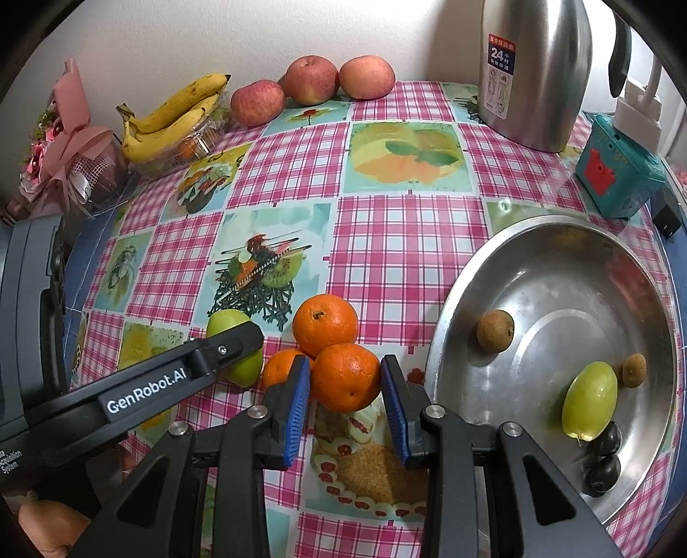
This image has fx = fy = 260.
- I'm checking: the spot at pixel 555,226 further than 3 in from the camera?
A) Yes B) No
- A
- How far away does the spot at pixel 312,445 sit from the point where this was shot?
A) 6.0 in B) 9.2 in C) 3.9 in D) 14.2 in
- A
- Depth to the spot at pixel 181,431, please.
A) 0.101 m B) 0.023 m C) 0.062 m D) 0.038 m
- C
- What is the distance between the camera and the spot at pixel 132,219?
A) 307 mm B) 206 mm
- A
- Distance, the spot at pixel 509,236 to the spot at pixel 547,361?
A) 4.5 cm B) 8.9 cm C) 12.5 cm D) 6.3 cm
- B
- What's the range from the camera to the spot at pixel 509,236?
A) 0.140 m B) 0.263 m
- A
